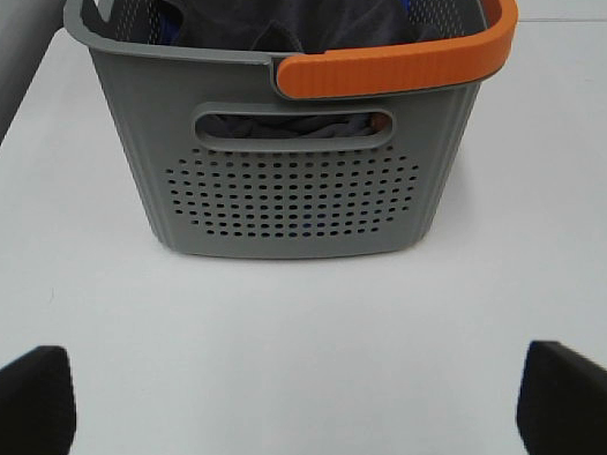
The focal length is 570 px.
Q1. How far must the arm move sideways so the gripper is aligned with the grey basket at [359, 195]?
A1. 47 mm to the right

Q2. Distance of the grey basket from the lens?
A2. 390 mm

